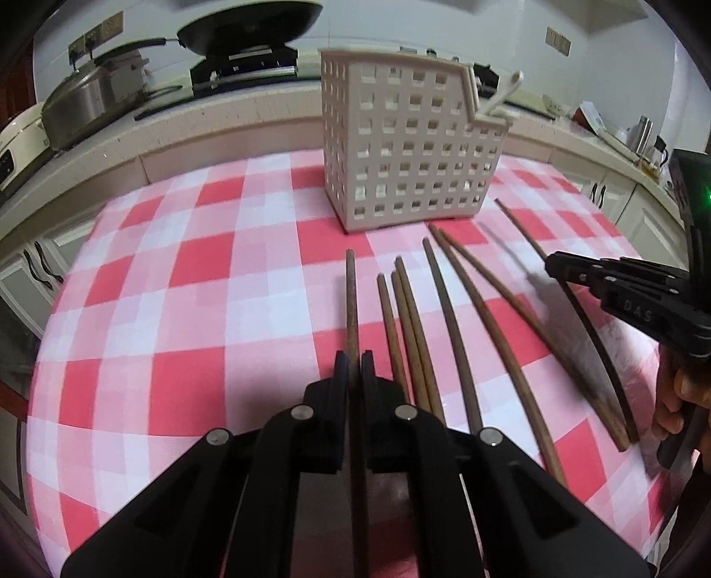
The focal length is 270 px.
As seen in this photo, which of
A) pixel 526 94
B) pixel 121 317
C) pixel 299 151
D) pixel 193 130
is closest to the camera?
pixel 121 317

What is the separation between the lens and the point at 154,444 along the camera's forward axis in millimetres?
110

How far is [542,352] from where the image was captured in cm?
16.0

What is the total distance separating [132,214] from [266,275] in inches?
9.41

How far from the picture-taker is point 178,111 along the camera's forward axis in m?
0.238

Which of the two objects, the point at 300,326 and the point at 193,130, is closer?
the point at 300,326

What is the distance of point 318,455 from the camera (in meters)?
0.063

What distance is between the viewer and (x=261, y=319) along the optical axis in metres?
0.171

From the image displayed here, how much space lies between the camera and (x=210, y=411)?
129mm

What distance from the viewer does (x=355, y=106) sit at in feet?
0.461

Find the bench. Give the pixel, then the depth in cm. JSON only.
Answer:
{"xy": [187, 275], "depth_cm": 19.3}

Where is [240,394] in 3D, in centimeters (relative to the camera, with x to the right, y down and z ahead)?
(-6.4, 5.7, 13.8)

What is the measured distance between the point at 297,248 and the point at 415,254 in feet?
0.310

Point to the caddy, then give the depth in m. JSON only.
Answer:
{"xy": [402, 147], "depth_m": 0.173}

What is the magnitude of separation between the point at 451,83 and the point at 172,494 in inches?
9.37

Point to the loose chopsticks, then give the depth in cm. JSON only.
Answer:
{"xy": [448, 319], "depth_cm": 17.5}

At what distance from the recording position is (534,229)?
0.256 meters

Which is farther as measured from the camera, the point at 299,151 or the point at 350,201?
the point at 299,151

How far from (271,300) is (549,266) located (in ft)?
0.689

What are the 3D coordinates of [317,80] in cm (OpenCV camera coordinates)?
(-5.2, -30.0, 30.1)
